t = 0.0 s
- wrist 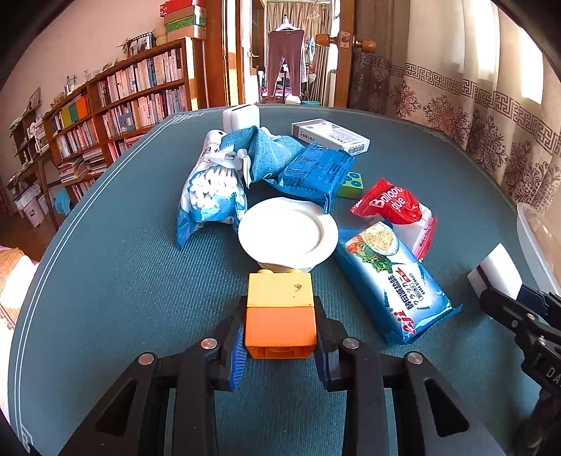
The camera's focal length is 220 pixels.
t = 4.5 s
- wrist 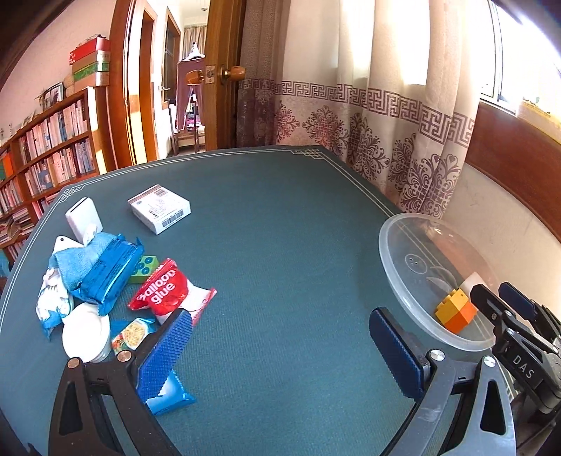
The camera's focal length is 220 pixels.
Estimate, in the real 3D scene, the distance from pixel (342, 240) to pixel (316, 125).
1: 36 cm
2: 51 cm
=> 2
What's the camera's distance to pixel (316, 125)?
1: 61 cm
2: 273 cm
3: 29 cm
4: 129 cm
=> 1
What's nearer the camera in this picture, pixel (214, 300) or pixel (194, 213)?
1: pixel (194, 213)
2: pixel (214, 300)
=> 2
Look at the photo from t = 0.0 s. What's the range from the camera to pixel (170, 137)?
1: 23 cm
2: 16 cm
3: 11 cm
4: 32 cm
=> 4
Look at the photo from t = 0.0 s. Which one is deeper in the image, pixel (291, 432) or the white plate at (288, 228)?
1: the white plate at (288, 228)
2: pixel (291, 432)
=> 1
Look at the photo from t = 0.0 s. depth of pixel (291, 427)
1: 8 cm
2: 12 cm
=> 1
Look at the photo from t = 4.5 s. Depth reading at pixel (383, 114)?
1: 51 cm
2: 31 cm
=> 2
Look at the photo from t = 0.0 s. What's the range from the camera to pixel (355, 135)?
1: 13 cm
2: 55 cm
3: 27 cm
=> 3
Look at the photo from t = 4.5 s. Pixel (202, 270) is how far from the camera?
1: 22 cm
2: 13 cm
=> 1
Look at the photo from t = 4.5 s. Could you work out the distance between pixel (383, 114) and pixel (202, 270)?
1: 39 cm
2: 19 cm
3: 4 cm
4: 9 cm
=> 1
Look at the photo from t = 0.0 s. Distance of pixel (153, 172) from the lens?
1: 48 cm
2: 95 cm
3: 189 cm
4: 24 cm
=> 4
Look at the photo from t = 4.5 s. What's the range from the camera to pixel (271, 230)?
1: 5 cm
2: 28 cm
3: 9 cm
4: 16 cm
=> 2
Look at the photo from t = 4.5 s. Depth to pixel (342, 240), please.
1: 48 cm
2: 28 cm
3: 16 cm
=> 2
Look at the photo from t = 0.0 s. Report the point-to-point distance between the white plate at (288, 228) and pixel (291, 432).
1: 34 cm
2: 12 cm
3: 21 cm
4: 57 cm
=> 2
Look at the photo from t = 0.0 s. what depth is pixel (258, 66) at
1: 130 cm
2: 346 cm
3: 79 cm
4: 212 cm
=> 4
